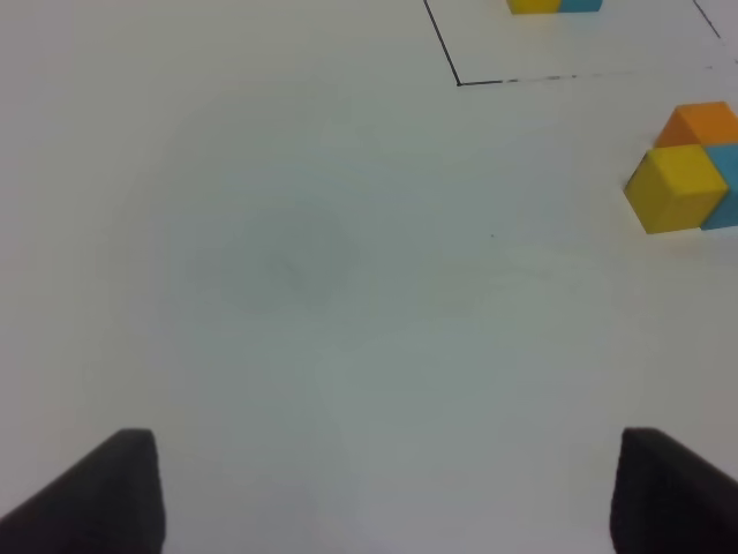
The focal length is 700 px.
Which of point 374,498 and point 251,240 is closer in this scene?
point 374,498

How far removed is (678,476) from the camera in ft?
0.33

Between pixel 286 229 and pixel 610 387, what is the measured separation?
8.39 inches

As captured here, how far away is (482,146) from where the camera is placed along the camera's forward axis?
494 millimetres

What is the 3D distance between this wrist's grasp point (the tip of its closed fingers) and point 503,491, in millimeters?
252

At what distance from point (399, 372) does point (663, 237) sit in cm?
20.6

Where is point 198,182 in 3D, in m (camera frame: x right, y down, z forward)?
(-0.114, -0.063, 0.452)

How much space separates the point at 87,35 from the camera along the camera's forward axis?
1.704ft

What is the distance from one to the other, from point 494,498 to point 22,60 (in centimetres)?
43.2

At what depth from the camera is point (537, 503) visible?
1.162ft

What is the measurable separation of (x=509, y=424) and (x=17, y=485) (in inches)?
9.69

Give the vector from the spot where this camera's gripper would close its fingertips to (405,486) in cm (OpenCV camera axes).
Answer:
(1.2, 7.3, 22.9)

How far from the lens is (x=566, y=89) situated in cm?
53.5

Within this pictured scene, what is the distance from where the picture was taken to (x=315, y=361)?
1.270ft

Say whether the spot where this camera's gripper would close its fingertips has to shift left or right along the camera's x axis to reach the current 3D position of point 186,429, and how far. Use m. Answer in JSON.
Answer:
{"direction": "left", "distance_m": 0.100}

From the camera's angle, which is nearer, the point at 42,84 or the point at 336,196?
the point at 336,196

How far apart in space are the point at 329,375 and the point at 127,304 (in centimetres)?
12.2

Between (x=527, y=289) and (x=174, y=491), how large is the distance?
23.1 centimetres

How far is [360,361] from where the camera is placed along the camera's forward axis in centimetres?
39.0

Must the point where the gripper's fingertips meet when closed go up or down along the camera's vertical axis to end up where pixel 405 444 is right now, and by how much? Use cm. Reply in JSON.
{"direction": "down", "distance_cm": 5.5}

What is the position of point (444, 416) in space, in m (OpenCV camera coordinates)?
(0.037, 0.072, 0.376)

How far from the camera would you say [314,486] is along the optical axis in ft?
1.14

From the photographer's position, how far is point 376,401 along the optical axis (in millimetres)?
377

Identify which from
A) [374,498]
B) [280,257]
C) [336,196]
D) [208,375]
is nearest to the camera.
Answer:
[374,498]

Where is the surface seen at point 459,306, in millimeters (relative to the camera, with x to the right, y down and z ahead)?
(50, 15, 417)

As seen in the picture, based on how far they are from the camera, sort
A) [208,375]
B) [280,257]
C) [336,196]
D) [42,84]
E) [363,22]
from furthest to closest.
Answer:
[363,22], [42,84], [336,196], [280,257], [208,375]

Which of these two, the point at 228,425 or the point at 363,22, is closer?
the point at 228,425
